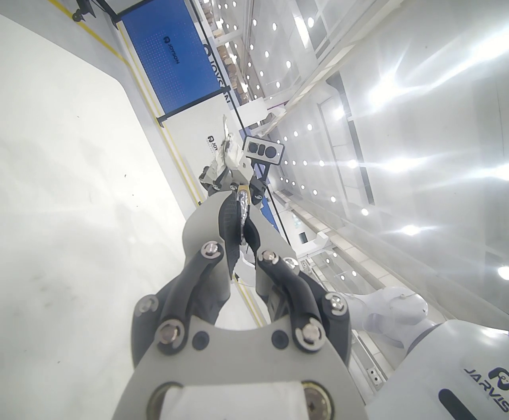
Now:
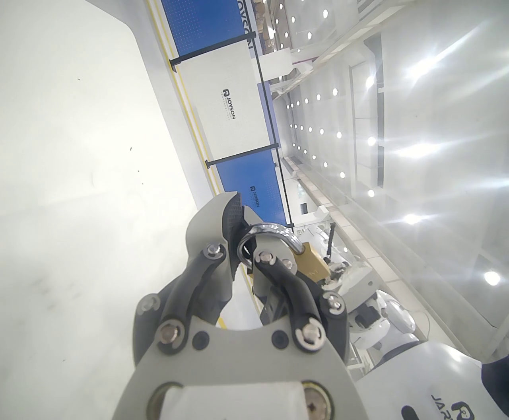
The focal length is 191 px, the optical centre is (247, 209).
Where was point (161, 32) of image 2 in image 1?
[148, 96]
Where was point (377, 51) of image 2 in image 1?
[340, 87]
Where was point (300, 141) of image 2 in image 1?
[287, 175]
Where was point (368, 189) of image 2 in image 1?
[360, 208]
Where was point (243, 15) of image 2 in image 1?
[218, 76]
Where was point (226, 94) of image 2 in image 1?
[210, 140]
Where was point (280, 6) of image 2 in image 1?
[249, 64]
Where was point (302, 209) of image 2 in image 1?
[301, 238]
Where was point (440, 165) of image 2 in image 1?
[422, 173]
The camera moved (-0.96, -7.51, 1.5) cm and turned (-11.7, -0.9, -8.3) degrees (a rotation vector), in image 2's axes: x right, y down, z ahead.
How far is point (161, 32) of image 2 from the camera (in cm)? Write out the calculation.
In image 1: (148, 96)
Lens distortion: too large to triangulate
Depth ≈ 233.6 cm
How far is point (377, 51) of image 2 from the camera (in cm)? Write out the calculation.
In image 1: (340, 87)
Lens distortion: too large to triangulate
Depth ≈ 405.1 cm
